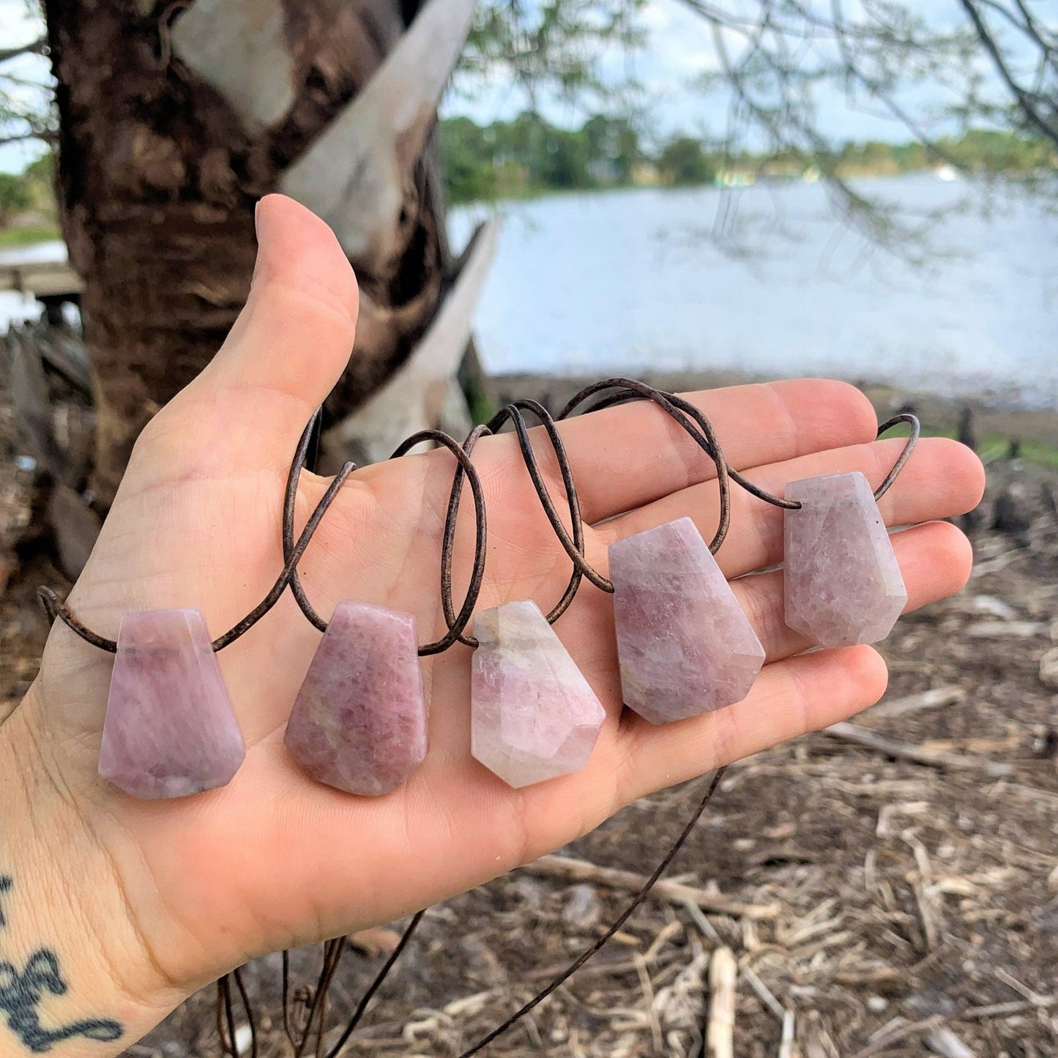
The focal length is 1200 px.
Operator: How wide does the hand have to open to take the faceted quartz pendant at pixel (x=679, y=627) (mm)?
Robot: I'd say 24 mm.
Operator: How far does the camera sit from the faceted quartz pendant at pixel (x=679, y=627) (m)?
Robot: Roughly 0.22 m.
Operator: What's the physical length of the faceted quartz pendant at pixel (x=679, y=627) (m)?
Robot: 0.04 m or so.
